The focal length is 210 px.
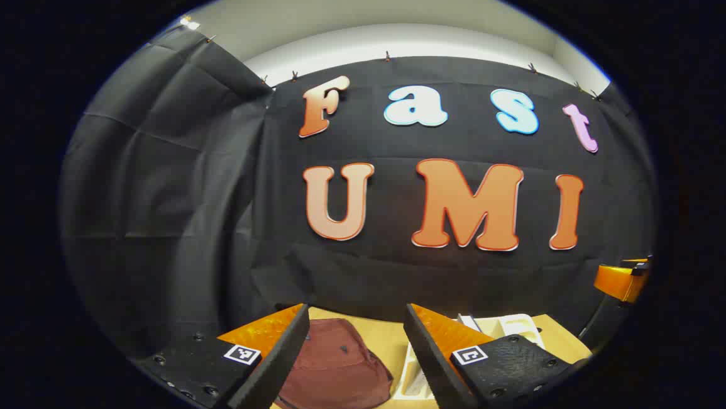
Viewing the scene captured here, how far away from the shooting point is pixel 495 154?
1.854ft

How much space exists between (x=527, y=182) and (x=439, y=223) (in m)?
0.368

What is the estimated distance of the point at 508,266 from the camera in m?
0.541

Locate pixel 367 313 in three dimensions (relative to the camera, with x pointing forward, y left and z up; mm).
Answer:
(723, -22, -512)

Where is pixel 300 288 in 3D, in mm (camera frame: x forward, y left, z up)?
(822, 289, -438)

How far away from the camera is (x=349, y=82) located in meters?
0.791

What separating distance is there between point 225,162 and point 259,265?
0.560m

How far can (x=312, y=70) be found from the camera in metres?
0.931

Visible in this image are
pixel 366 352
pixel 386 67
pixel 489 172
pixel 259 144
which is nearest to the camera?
pixel 366 352

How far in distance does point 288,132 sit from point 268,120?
19.1cm

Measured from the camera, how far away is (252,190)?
0.849 metres

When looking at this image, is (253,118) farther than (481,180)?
Yes

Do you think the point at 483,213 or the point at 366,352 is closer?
the point at 366,352

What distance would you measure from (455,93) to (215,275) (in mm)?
1281

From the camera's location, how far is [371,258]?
2.347ft

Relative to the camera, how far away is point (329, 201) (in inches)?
30.92

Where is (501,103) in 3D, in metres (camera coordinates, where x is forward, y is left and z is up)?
(0.558, -0.547, 0.461)

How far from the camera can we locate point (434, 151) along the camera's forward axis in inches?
25.55

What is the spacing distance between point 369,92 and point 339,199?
547 millimetres

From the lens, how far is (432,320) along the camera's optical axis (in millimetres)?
106

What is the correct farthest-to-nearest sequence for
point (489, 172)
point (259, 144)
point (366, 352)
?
point (259, 144)
point (489, 172)
point (366, 352)

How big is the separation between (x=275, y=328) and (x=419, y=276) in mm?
648

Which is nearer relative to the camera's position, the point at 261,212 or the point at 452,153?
the point at 452,153
